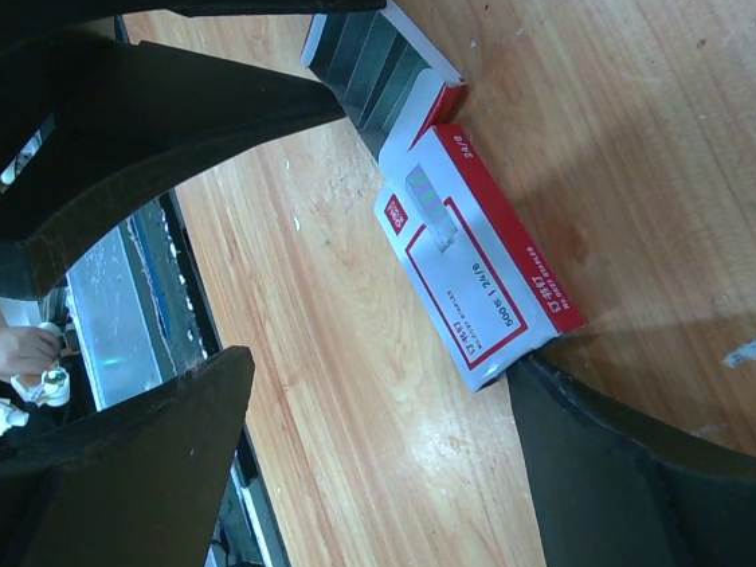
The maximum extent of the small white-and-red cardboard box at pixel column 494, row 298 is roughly 6.9cm.
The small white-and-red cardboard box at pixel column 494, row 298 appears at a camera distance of 13.9cm.
